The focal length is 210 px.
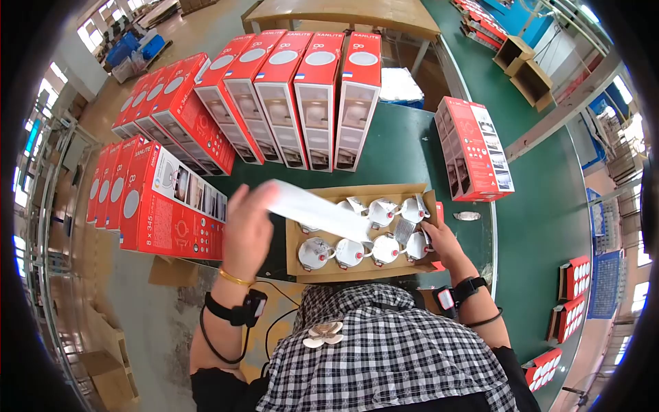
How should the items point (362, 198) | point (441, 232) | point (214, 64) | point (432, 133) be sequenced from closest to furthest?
point (214, 64), point (441, 232), point (362, 198), point (432, 133)

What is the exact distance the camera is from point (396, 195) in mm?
485

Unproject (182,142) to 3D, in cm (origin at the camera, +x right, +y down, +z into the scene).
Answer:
(-34.7, -14.5, 36.2)

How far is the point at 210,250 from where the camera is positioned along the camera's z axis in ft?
1.376

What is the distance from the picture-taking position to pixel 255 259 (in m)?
0.280

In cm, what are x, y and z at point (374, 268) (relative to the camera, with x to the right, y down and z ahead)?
(8.2, 13.6, 44.4)

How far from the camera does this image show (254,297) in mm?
310

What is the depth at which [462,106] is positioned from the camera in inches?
20.66

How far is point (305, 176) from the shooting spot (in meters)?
0.591

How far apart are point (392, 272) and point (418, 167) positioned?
0.326m

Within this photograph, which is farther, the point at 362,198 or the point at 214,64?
the point at 362,198

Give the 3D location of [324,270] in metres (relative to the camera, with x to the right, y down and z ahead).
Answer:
(-0.026, 0.136, 0.439)

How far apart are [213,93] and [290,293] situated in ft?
3.850

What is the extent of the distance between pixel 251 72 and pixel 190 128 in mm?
187

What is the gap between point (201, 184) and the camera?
0.403 m

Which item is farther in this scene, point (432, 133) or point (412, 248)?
point (432, 133)

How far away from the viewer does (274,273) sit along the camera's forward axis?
1.660ft

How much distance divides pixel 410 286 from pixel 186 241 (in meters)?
0.541

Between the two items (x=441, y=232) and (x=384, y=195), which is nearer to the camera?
(x=441, y=232)

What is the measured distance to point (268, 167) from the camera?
58.4cm

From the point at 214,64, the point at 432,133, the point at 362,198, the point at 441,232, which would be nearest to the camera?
the point at 214,64

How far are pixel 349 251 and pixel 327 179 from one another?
23.2cm

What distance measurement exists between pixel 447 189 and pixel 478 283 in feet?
1.123
